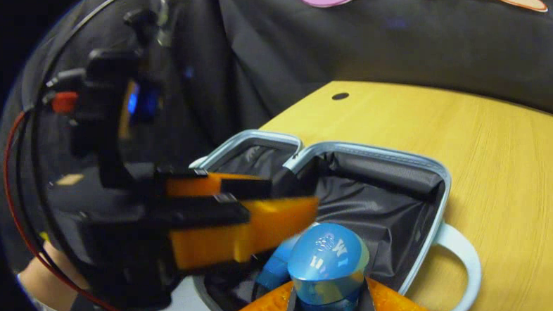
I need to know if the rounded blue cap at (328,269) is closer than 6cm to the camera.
no

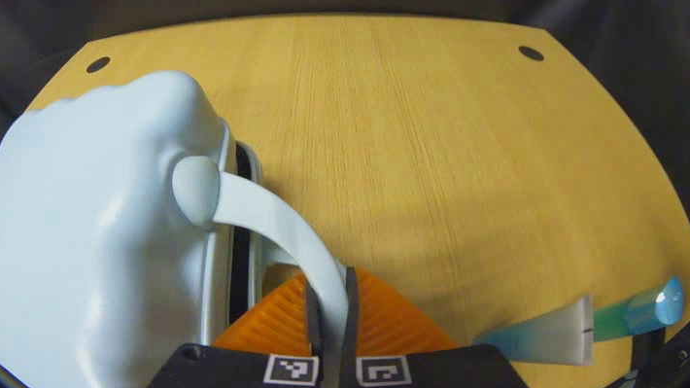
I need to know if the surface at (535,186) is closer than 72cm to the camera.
yes

